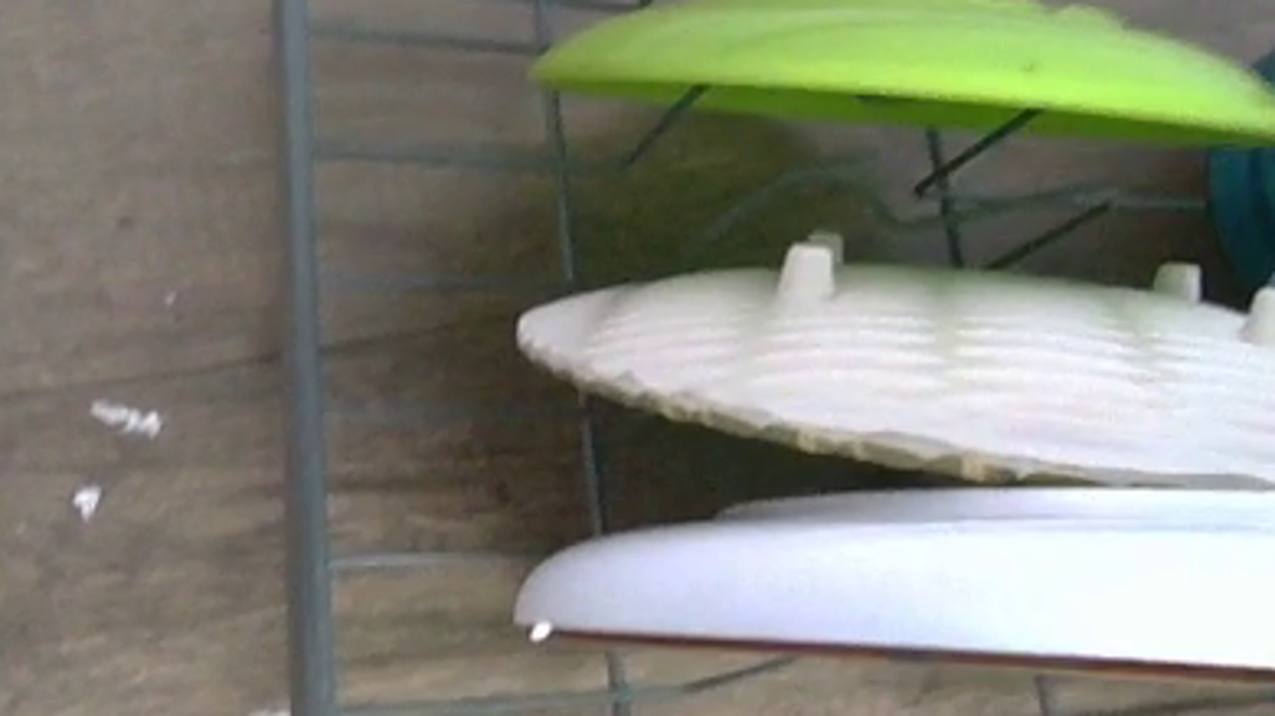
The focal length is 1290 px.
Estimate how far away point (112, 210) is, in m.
0.287
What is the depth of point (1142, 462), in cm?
17.8
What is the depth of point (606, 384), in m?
0.215
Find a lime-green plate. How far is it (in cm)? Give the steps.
Position in the image: (799, 53)
Endpoints: (576, 35), (1261, 80)
Size in the image = sqrt((1261 - 576)**2 + (80 - 35)**2) = 686 px
Physical size ~ 12.2 cm
Depth = focal length * physical size / size in the image = 1290 * 12.2 / 686 = 22.9 cm
